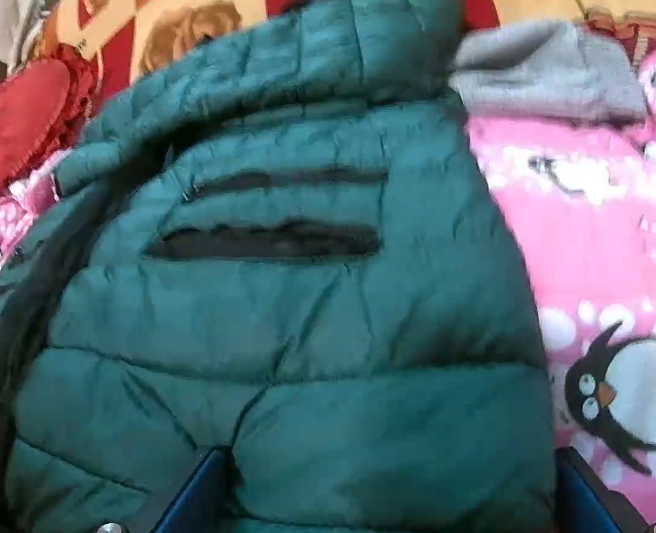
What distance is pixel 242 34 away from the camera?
329 millimetres

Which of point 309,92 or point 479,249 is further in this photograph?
point 309,92

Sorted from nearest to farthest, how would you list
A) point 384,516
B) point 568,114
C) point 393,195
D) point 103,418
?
point 384,516, point 103,418, point 393,195, point 568,114

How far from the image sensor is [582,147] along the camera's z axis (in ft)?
0.69

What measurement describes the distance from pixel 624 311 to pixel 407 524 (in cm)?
10.5

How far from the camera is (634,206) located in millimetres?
143

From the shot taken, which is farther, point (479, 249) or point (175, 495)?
point (479, 249)

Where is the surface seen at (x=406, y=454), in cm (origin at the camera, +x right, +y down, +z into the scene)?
(1.7, 4.1, 7.4)

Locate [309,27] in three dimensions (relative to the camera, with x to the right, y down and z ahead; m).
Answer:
(-0.025, -0.225, 0.303)

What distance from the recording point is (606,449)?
0.08 metres

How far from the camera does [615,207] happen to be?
0.481 ft

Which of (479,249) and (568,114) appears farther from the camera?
(568,114)

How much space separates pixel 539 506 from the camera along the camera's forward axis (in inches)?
2.37

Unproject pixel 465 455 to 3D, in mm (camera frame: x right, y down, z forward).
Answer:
(29, 40, 70)

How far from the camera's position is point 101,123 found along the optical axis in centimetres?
36.6

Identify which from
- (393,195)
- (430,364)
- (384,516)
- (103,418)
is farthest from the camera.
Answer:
(393,195)

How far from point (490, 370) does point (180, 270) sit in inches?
4.79

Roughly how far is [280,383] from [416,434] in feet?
0.14

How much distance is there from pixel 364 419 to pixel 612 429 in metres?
0.07

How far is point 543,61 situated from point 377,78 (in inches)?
7.20

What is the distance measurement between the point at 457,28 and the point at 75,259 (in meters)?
0.37

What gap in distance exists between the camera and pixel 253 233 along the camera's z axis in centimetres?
15.3

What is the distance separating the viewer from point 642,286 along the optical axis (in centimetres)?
10.7
